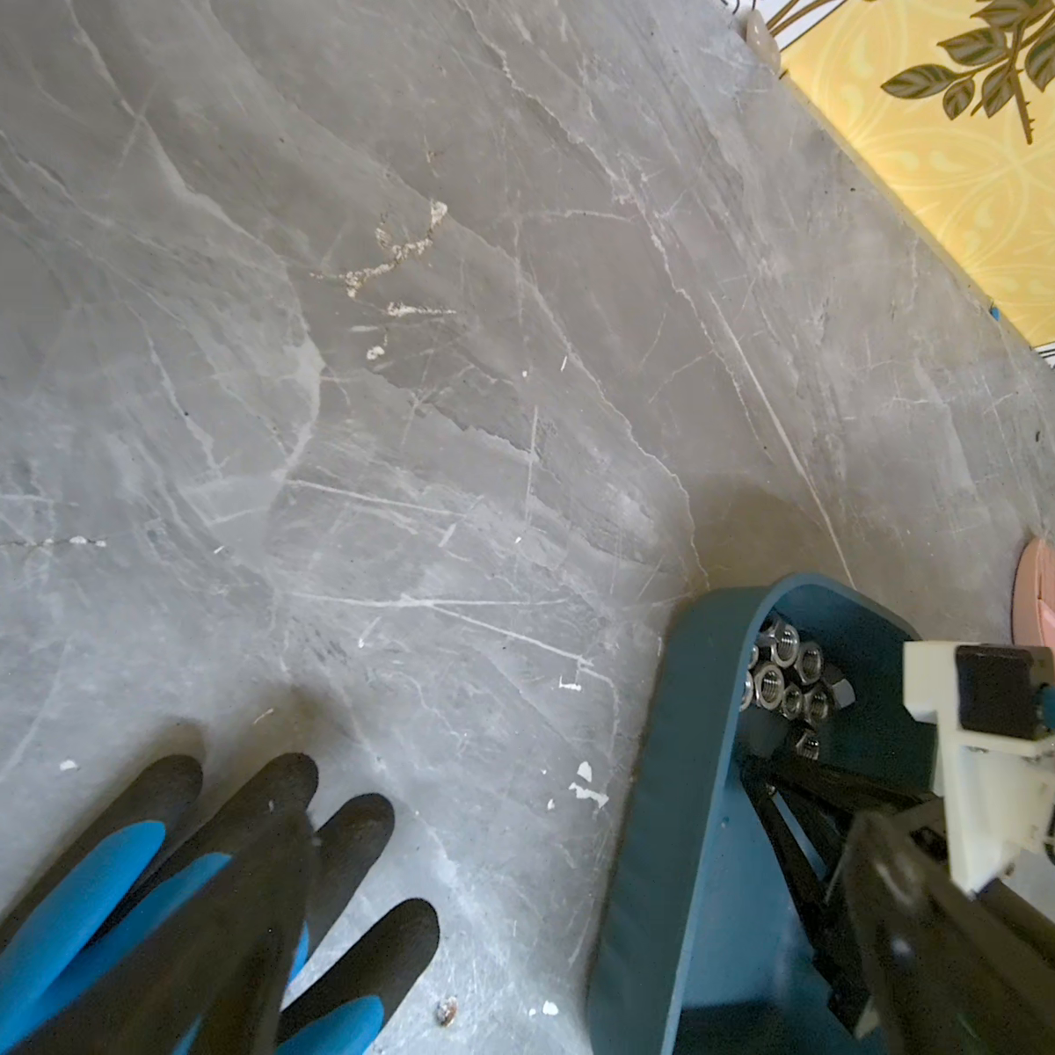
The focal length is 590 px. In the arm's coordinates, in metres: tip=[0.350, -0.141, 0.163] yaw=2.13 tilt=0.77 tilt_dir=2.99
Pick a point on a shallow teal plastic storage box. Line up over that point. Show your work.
Shallow teal plastic storage box: pixel (721, 986)
Going straight down, the gripper lands at: (351, 683)
Offset right in the image ≈ 0.193 m
Offset up in the image ≈ -0.165 m
Image right, in the arm's axes = (cos(yaw), sin(yaw)) = (cos(2.13), sin(2.13)) = (-0.531, 0.848)
Image up, in the arm's axes = (-sin(yaw), cos(yaw)) = (-0.848, -0.531)
Move = offset right × image right + offset up × image up = 0.193 × (-0.531, 0.848) + (-0.165) × (-0.848, -0.531) = (0.037, 0.251) m
Target = tip + move = (0.350, -0.141) + (0.037, 0.251) = (0.387, 0.110) m
Distance to move = √(0.037² + 0.251²) = 0.254 m
Lined up before the move (within 0.02 m)? 0.254 ≥ 0.02, so no
